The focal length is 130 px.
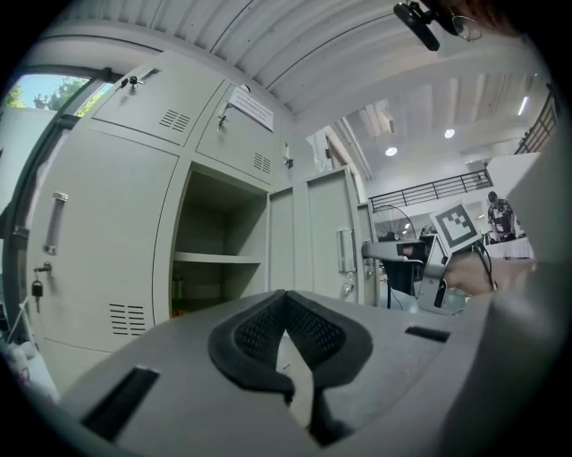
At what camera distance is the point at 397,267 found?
0.189m

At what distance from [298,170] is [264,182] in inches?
9.59

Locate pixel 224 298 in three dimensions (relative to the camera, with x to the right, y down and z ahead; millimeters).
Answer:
(-291, 359, 574)

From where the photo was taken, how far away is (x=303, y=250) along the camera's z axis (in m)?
0.322

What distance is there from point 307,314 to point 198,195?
55.1 cm

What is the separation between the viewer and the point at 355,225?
0.839ft

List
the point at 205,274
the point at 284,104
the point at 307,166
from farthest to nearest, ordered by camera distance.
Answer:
the point at 284,104
the point at 307,166
the point at 205,274

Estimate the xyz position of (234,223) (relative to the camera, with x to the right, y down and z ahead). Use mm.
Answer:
(-237, -5, 613)

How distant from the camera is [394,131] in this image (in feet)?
10.997

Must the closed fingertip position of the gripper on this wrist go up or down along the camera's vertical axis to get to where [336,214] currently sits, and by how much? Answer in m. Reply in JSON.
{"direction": "up", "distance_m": 0.076}

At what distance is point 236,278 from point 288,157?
22.37 inches

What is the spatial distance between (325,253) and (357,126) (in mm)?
5255

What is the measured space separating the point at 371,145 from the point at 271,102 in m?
4.690

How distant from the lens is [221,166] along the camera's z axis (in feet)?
1.063

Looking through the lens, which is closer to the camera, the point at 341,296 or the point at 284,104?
the point at 341,296

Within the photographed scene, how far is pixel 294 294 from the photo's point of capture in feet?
0.315

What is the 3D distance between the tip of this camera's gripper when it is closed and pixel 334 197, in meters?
0.249

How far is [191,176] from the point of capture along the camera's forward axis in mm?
331

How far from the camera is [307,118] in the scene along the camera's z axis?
1.370m

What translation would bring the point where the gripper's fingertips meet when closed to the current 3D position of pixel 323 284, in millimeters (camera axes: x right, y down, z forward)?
(78, 80, 171)

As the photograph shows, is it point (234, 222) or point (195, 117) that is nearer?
point (195, 117)

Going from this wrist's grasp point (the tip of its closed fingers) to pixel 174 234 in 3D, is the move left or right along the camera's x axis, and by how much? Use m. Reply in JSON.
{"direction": "left", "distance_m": 0.233}

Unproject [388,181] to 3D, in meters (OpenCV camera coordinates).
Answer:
(4.478, -1.871, 4.847)

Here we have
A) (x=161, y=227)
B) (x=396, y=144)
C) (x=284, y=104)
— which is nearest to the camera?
(x=161, y=227)

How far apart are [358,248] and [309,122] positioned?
1.710 m

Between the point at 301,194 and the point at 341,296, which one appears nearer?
the point at 341,296

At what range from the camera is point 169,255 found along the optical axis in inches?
8.20
